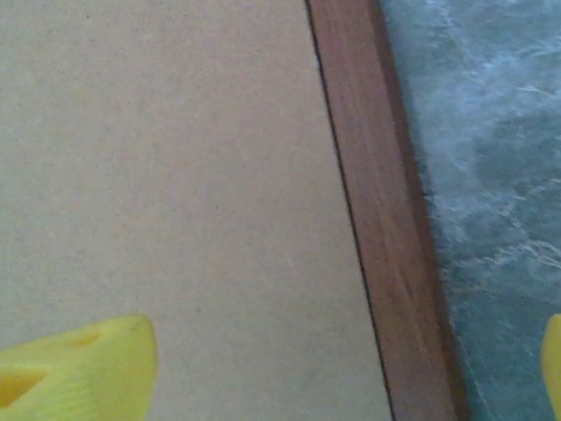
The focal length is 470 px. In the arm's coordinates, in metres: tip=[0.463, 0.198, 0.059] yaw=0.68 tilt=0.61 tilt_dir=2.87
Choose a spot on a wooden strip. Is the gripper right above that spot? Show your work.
Wooden strip: pixel (424, 380)
Spot straight below the gripper: (395, 298)
Gap right in the picture ≈ 0.008 m
Gap up in the picture ≈ -0.021 m
Picture right, in the arm's axes = (cos(yaw), sin(yaw)) = (cos(0.68), sin(0.68)) = (0.778, 0.629)
Picture up, in the arm's axes = (-sin(yaw), cos(yaw)) = (-0.629, 0.778)
Move = gap right × picture right + gap up × picture up = 0.008 × (0.778, 0.629) + (-0.021) × (-0.629, 0.778) = (0.019, -0.011) m
Target = tip + move = (0.463, 0.198) + (0.019, -0.011) = (0.482, 0.187) m
Distance to move = √(0.019² + (-0.011)²) = 0.022 m
Lined up (within 0.02 m)? 0.022 ≥ 0.02, so no
